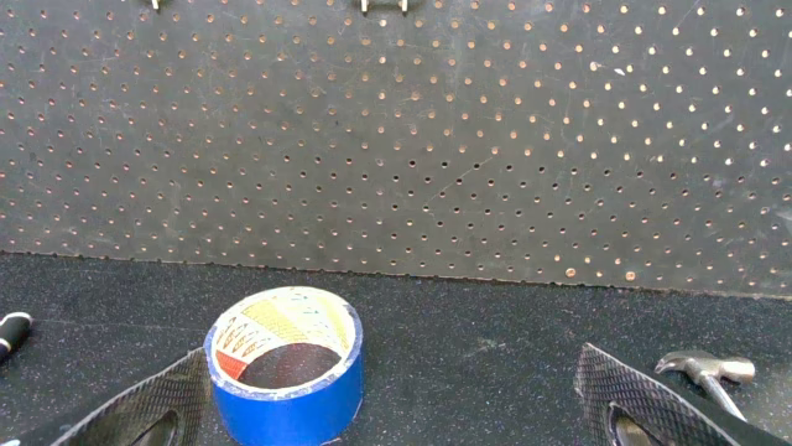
**Question:** Which edge of the photo, left or right, is the pegboard at 535,141 farther from?
**Answer:** left

**Question:** The pegboard at 535,141 never gets reached by a sideways scan starting at the image centre if the scan goes which way, left or right?
**Answer:** left

